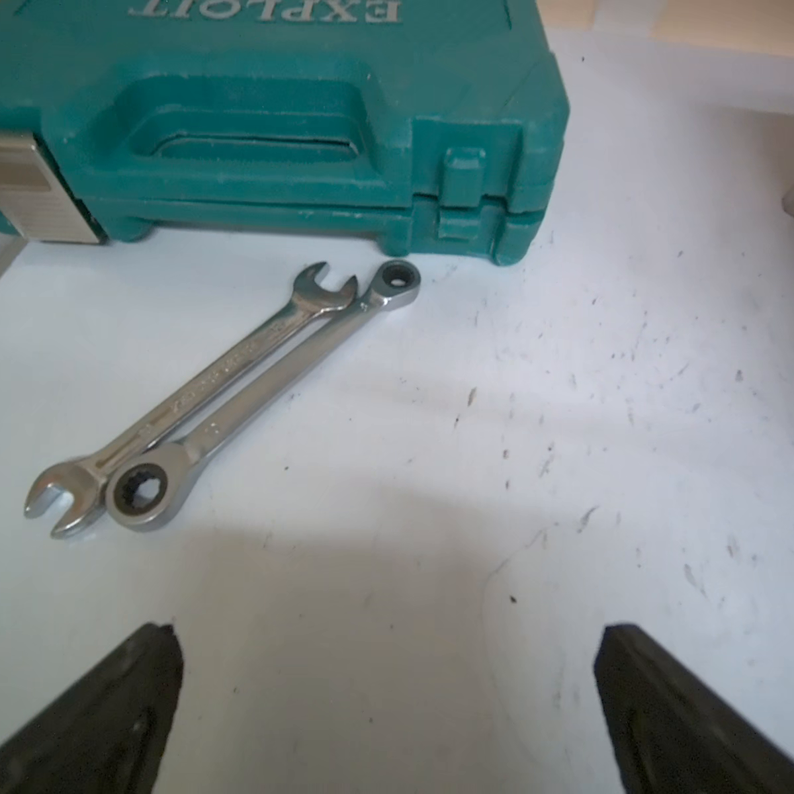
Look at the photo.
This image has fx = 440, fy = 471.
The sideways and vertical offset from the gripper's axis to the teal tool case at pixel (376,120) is 0.5 cm left and 9.9 cm up.
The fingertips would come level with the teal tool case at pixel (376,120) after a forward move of 11.8 cm.
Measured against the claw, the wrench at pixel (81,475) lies left.
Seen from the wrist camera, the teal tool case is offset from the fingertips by 0.5 cm left.
